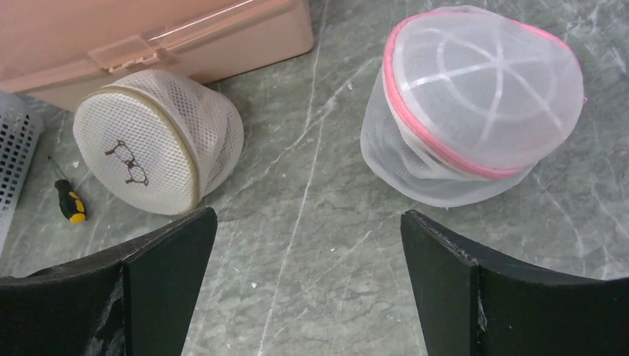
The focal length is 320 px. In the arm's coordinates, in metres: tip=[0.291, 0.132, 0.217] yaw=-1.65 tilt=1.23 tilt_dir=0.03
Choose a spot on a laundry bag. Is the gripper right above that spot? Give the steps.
Laundry bag: at (158, 127)
Spot straight below the gripper: (374, 259)
Gap right in the picture: about -0.189 m
Gap up in the picture: about 0.120 m
Picture right, in the arm's axes = (cos(yaw), sin(yaw)) = (cos(-1.65), sin(-1.65)) = (-0.079, -0.997)
Picture up, in the arm's axes = (-sin(yaw), cos(yaw)) = (0.997, -0.079)
Move = gap right * picture right + gap up * picture up = -0.189 * (-0.079, -0.997) + 0.120 * (0.997, -0.079) = (0.135, 0.179) m
New position = tip + move = (0.291, 0.132) + (0.135, 0.179) = (0.426, 0.311) m
Length of the move = sqrt(0.135^2 + 0.179^2) = 0.224 m
Lined up (within 0.02 m)? 0.224 >= 0.02, so no
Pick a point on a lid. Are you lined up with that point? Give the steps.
Lid: at (70, 40)
Spot straight below the gripper: (374, 259)
Gap right in the picture: about -0.301 m
Gap up in the picture: about 0.230 m
Picture right, in the arm's axes = (cos(yaw), sin(yaw)) = (cos(-1.65), sin(-1.65)) = (-0.079, -0.997)
Picture up, in the arm's axes = (-sin(yaw), cos(yaw)) = (0.997, -0.079)
Move = gap right * picture right + gap up * picture up = -0.301 * (-0.079, -0.997) + 0.230 * (0.997, -0.079) = (0.253, 0.282) m
New position = tip + move = (0.291, 0.132) + (0.253, 0.282) = (0.544, 0.414) m
Length of the move = sqrt(0.253^2 + 0.282^2) = 0.379 m
Lined up (within 0.02 m)? 0.379 >= 0.02, so no
